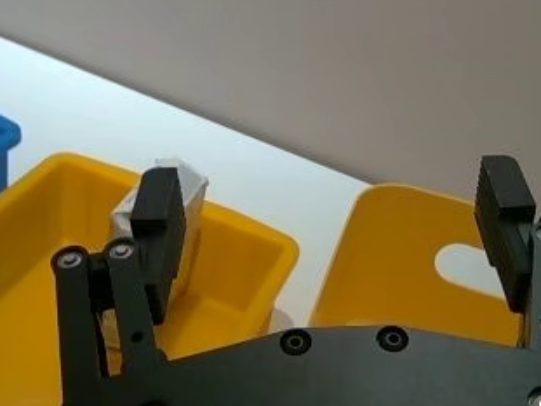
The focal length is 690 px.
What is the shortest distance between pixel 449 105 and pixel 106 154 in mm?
297

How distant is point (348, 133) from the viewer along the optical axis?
624 mm

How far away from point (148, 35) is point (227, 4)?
9.6 cm

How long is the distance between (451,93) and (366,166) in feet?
0.369

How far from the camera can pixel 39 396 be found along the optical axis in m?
0.403

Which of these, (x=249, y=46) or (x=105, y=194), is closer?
(x=105, y=194)

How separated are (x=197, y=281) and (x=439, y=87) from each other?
0.258m

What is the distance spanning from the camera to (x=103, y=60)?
693 mm

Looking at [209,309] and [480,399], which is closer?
[480,399]

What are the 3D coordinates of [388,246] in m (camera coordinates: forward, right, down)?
(0.443, 0.076, 0.027)

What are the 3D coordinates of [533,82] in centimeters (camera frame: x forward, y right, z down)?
(52.8, 20.9, -9.5)

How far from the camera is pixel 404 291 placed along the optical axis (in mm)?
459

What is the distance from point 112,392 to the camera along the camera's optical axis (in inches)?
4.78

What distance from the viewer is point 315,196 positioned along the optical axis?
1.989 ft

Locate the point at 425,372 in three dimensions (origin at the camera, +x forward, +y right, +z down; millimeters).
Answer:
(119, 26, 28)

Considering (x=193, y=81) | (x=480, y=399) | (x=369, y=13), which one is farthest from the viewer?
(x=193, y=81)

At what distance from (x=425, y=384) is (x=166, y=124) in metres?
0.557

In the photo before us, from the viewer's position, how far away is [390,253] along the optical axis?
0.445m

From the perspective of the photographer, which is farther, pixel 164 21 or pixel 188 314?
pixel 164 21

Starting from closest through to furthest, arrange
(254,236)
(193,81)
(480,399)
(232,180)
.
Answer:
1. (480,399)
2. (254,236)
3. (232,180)
4. (193,81)

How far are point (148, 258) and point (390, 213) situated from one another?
28.3 cm

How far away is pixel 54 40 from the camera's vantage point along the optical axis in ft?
2.312

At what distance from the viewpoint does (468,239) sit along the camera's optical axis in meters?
0.428
